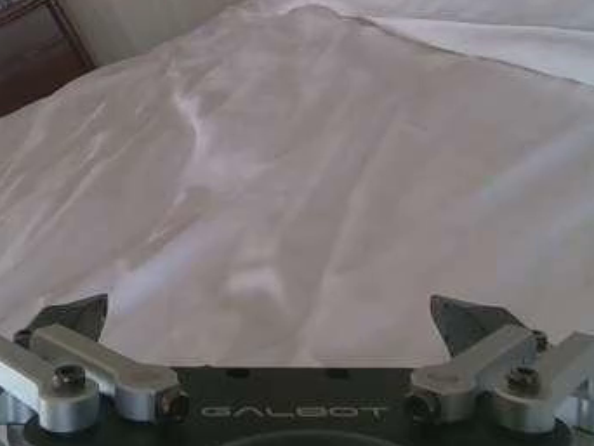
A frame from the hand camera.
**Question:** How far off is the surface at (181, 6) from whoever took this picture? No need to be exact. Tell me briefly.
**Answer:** Approximately 3407 mm.

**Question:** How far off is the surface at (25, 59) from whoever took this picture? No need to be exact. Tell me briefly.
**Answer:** Approximately 2846 mm.

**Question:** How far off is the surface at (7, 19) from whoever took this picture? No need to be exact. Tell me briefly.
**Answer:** Approximately 2771 mm.

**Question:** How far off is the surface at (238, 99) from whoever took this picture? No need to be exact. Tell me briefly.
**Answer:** Approximately 718 mm.

